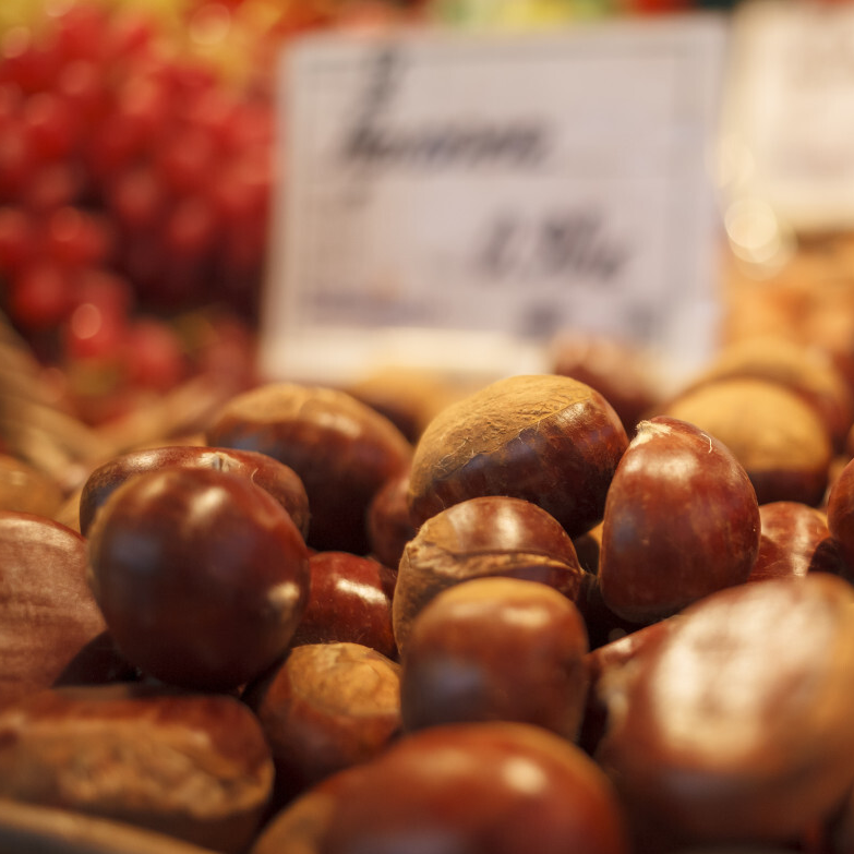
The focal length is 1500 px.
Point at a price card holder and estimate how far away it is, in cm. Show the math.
Location: (496, 201)
Edge pixels: (278, 242), (706, 158)
Size in the image = sqrt((706 - 278)^2 + (242 - 158)^2) = 436 px
Actual size ≈ 9.9 cm
Depth = focal length * actual size / size in the image = 1500 * 9.9 / 436 = 34.1 cm
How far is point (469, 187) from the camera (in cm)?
34.6
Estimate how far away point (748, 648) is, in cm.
16.3
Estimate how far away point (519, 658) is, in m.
0.166
